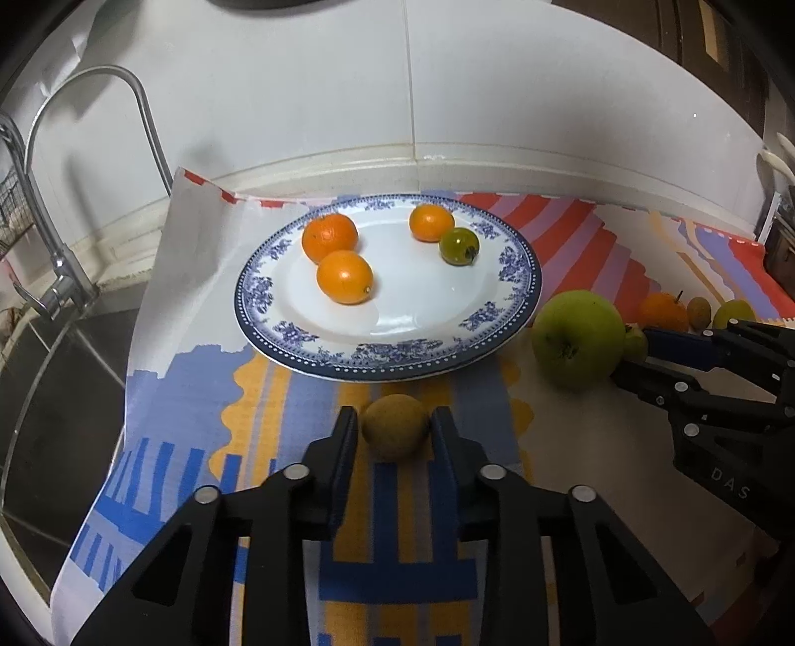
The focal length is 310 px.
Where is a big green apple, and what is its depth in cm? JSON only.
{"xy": [577, 344], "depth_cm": 11.8}
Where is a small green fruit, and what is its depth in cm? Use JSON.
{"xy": [458, 246], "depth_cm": 19.9}
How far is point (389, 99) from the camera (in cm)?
22.8
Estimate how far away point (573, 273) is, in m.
0.207
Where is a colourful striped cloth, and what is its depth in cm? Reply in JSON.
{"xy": [278, 398], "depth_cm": 15.1}
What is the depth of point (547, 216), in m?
0.268
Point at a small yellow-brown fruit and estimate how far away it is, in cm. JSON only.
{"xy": [395, 434], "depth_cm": 11.5}
